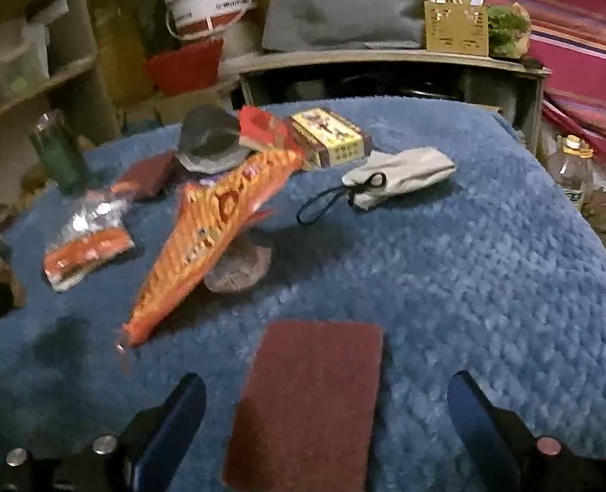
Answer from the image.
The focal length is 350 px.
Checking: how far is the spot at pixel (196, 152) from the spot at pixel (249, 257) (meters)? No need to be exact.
Somewhere around 0.16 m.
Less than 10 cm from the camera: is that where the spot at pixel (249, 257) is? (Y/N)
N
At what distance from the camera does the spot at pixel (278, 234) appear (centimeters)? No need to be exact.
Roughly 25 cm from the viewpoint.
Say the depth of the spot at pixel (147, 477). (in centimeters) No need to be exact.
I'd say 6 cm.
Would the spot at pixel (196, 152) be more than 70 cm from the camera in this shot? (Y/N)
N
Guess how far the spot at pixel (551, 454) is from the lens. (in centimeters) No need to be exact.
That's 5 cm.
